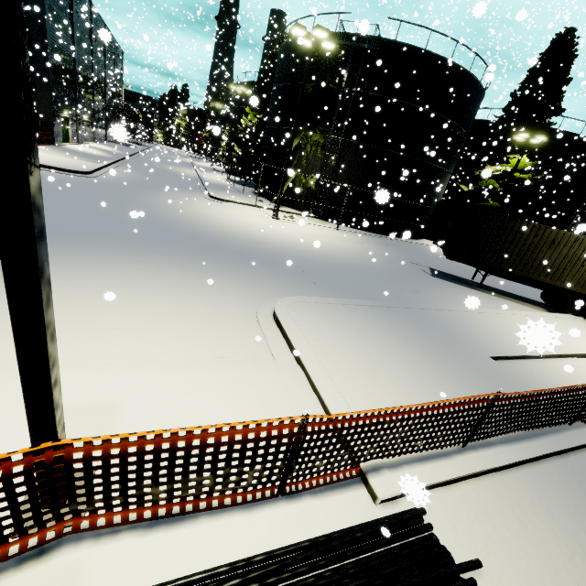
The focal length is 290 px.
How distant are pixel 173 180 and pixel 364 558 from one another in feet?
91.2

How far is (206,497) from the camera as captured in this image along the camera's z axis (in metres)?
3.02

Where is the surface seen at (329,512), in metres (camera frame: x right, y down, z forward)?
(0.41, 2.47, 3.30)

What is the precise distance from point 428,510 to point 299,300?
522cm

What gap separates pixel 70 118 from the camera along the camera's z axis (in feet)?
102

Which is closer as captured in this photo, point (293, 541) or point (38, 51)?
point (293, 541)

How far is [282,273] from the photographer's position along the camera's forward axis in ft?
34.4

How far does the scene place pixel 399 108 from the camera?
67.4 feet

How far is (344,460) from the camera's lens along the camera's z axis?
11.4ft

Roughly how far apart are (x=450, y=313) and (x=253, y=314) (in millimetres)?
6911

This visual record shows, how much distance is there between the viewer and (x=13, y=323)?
192 centimetres

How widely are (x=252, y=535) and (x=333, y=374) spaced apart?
9.46 ft

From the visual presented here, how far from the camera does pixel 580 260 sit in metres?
13.2

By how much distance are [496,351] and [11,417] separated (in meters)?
10.0

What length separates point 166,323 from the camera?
6043 millimetres

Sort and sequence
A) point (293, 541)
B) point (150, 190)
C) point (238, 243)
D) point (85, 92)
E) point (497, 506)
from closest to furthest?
1. point (293, 541)
2. point (497, 506)
3. point (238, 243)
4. point (150, 190)
5. point (85, 92)

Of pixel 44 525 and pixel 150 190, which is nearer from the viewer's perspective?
pixel 44 525

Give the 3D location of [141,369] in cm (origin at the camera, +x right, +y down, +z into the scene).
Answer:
(-239, 121, 463)

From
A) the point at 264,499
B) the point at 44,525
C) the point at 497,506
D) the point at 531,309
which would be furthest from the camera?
the point at 531,309

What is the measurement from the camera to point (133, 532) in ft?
8.93

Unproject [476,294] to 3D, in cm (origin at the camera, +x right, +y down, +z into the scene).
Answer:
(898, 7, 1433)

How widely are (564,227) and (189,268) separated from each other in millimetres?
40713

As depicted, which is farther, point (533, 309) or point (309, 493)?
point (533, 309)
